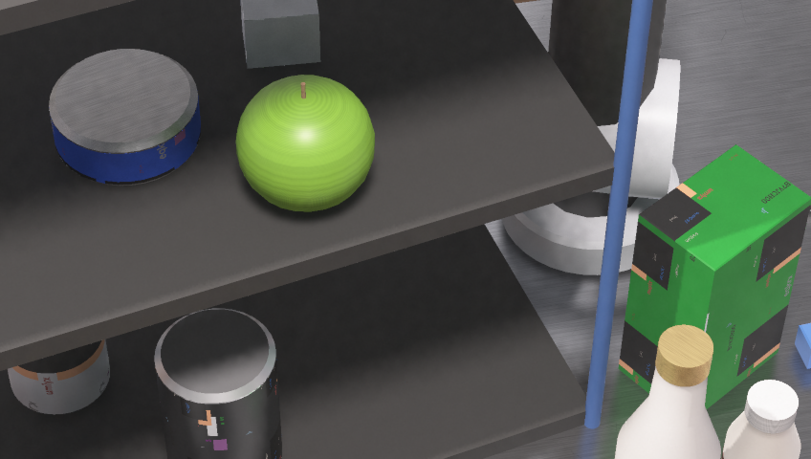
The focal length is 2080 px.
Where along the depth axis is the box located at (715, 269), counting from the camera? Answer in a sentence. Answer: The box located at (715, 269) lies at roughly 1.27 metres from the camera.
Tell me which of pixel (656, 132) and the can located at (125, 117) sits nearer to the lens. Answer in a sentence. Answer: Comparing how far pixel (656, 132) and the can located at (125, 117) are from the camera, the nearer is the can located at (125, 117).
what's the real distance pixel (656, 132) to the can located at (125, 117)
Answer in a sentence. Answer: The vector from pixel (656, 132) to the can located at (125, 117) has a length of 0.39 metres.
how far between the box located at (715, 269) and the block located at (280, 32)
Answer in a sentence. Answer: From the box located at (715, 269) to the block located at (280, 32) it is 0.30 metres.
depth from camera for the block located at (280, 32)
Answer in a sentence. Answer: The range from the camera to the block located at (280, 32) is 1.23 metres.
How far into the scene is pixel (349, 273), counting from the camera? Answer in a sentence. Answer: Looking through the camera, pixel (349, 273) is about 1.45 metres away.
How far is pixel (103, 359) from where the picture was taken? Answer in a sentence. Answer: The range from the camera to pixel (103, 359) is 1.36 metres.
